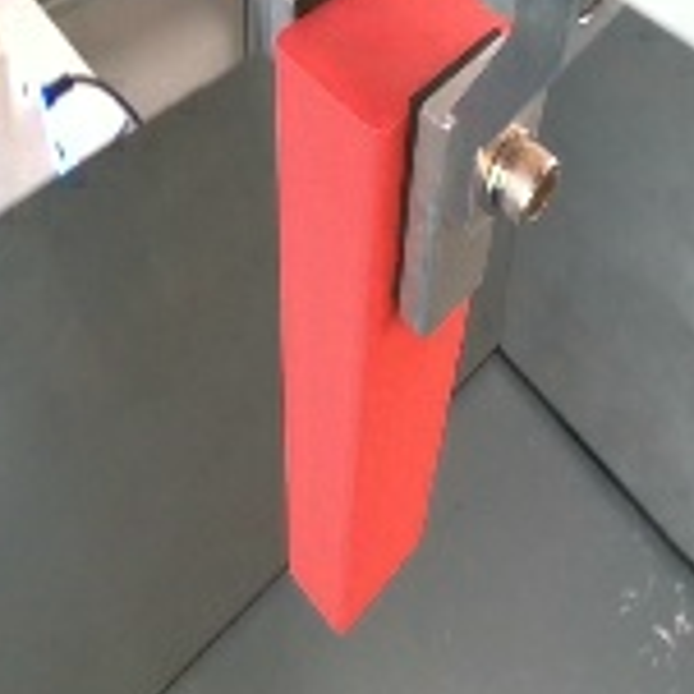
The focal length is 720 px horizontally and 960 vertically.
* **distance from camera to pixel (71, 71):** 60.0 centimetres
* **farther from viewpoint pixel (232, 627) vs pixel (406, 360):** Pixel (232, 627)
* **pixel (57, 654) z-depth:** 35.7 centimetres
